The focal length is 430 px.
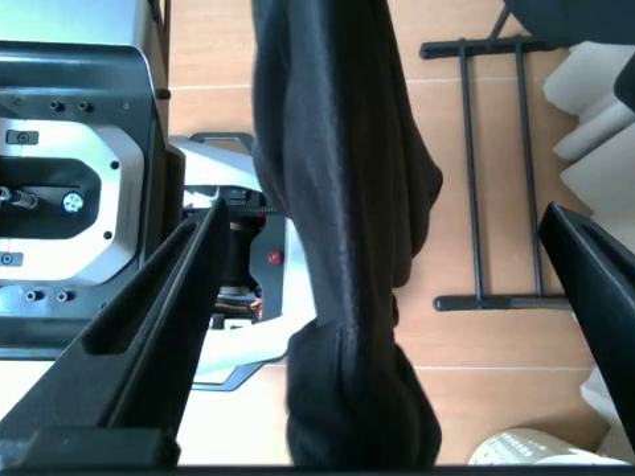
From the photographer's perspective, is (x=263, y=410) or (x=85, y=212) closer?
(x=85, y=212)

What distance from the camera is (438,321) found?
113.0 centimetres

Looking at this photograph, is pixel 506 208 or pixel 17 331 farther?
pixel 506 208

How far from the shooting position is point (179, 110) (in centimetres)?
129.6

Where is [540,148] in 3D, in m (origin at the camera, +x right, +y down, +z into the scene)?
(0.625, -0.250, 1.134)

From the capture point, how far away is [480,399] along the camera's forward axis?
109.4 cm

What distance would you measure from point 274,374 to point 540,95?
3.603 ft

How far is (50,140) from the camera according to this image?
1.251ft

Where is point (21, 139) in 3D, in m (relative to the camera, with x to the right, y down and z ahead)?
(-0.249, -0.084, 0.379)

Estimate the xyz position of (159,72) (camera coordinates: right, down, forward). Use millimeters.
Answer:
(-146, -155, 409)

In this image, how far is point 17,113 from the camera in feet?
1.292

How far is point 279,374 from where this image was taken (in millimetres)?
1211

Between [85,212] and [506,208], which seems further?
[506,208]

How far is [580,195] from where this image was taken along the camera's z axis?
3.618ft

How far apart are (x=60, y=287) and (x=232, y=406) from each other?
946mm

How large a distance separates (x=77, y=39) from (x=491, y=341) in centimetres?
109.0

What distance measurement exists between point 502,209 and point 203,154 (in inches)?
31.51

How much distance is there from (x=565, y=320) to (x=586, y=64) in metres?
0.655

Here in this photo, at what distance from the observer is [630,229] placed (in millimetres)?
928

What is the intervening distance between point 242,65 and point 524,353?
114.5 centimetres

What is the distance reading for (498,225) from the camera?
1.133 m
